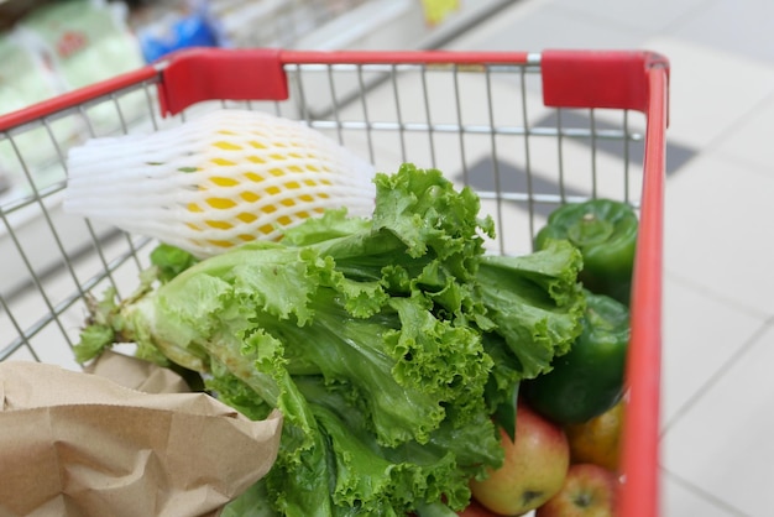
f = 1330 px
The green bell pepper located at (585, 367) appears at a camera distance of 34.4 inches.
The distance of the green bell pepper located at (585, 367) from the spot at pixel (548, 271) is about 2.8 inches.
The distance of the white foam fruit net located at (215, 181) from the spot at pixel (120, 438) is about 8.8 inches.
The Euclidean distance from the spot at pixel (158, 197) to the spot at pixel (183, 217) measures 1.0 inches.
